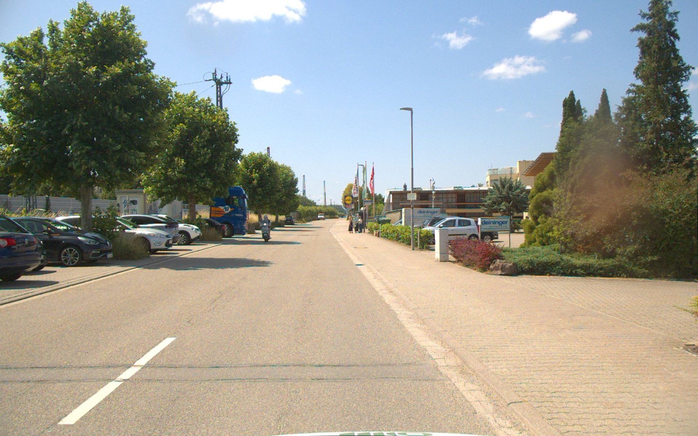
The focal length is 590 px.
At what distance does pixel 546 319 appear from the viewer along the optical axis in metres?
8.70

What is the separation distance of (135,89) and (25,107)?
152 inches

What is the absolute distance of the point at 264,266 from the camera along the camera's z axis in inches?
724

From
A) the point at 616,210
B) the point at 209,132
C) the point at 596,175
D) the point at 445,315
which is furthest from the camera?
the point at 209,132

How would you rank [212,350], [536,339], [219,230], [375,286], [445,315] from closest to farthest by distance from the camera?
[212,350], [536,339], [445,315], [375,286], [219,230]

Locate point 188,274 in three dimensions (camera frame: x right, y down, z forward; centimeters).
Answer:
(-446, 155, 1580)

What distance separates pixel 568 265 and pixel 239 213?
31841 mm

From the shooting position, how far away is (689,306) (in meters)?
7.02

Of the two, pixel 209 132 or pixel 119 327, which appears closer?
pixel 119 327

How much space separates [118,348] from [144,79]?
1522cm

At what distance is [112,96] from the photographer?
19.6 m

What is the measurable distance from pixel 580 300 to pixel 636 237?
18.7ft

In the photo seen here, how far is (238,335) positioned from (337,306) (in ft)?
9.12

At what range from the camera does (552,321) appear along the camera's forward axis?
27.8 ft

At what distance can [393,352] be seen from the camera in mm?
6801

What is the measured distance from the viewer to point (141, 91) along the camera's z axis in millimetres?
21007

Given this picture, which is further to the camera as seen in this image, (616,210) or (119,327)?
(616,210)

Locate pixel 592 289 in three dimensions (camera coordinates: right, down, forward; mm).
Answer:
(5026, 1518, 12428)

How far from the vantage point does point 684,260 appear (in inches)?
583

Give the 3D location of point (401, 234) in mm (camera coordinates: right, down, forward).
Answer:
(2755, 1111, 34525)

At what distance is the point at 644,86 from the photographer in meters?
19.5

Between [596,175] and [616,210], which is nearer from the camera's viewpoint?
[616,210]

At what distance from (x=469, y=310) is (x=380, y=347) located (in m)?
3.05
